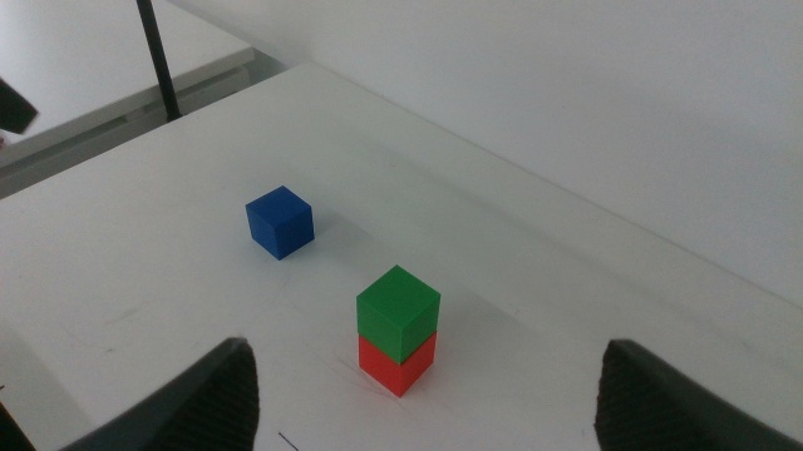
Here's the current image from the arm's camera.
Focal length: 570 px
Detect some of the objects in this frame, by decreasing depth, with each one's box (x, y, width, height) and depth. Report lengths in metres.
1. blue cube: [246, 185, 68, 76]; 0.588 m
2. red cube: [359, 332, 78, 65]; 0.492 m
3. green cube: [356, 266, 84, 97]; 0.452 m

